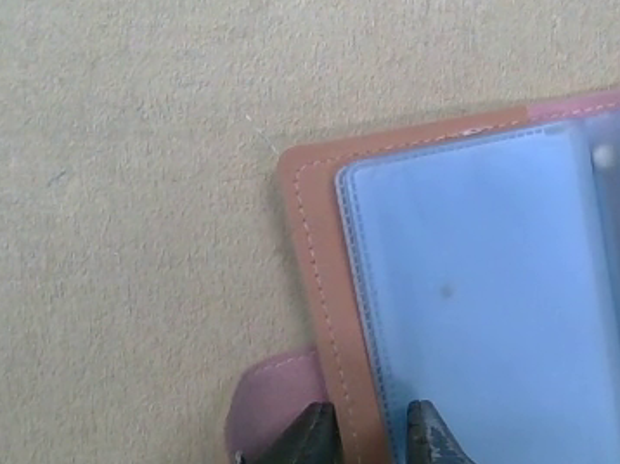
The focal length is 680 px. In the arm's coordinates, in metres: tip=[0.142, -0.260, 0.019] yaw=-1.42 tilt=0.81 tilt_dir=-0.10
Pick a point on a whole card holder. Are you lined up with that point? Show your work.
Whole card holder: at (307, 167)
Spot straight below the gripper: (368, 416)
Gap right in the picture ≈ -0.013 m
Gap up in the picture ≈ 0.055 m
Picture right, in the arm's axes = (cos(yaw), sin(yaw)) = (cos(-1.42), sin(-1.42)) = (0.150, -0.989)
Picture up, in the arm's axes = (-sin(yaw), cos(yaw)) = (0.989, 0.150)
Move = gap right * picture right + gap up * picture up = -0.013 * (0.150, -0.989) + 0.055 * (0.989, 0.150) = (0.052, 0.021) m
Target = tip + move = (0.142, -0.260) + (0.052, 0.021) = (0.194, -0.239) m
Distance to move = sqrt(0.052^2 + 0.021^2) = 0.056 m
Lined up (within 0.02 m)? 0.056 >= 0.02, so no
